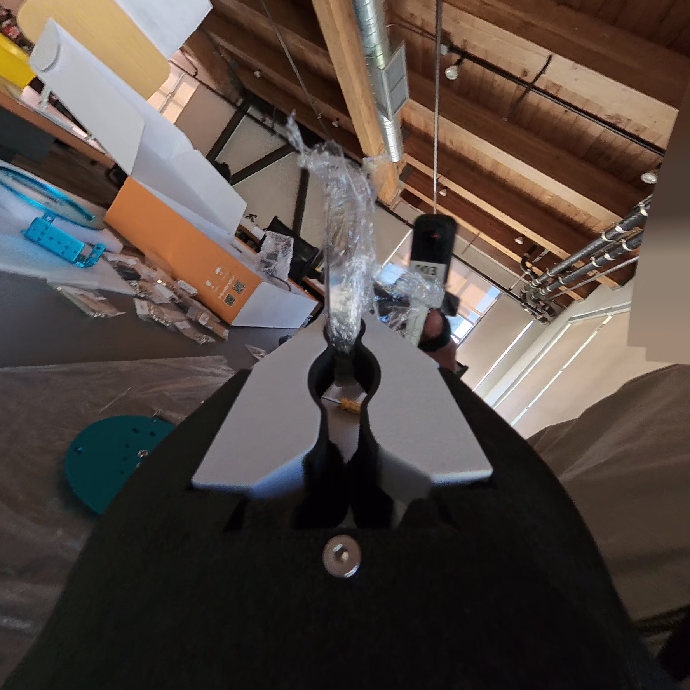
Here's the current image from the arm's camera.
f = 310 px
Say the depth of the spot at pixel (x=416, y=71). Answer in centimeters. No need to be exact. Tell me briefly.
The spot at pixel (x=416, y=71) sits 358 cm from the camera.
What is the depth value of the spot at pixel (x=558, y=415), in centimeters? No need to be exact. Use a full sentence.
The spot at pixel (x=558, y=415) is at a depth of 336 cm.
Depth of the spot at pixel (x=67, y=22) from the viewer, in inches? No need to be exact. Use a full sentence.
The range from the camera to the spot at pixel (x=67, y=22) is 33 in.
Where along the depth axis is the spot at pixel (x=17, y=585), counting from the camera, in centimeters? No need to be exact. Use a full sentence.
The distance from the camera to the spot at pixel (x=17, y=585) is 12 cm.
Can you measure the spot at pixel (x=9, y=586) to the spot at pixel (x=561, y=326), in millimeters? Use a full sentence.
The estimated distance from the spot at pixel (x=561, y=326) to the spot at pixel (x=9, y=586) is 5954 mm.
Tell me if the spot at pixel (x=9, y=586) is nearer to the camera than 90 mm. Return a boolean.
False
